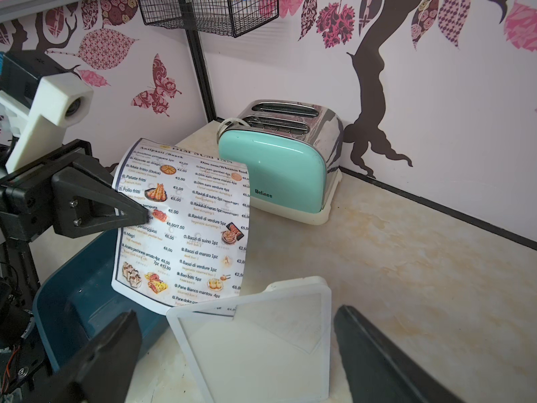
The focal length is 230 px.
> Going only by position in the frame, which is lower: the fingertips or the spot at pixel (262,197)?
the fingertips
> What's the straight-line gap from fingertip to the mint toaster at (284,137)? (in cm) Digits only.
38
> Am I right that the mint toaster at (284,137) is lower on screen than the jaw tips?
no
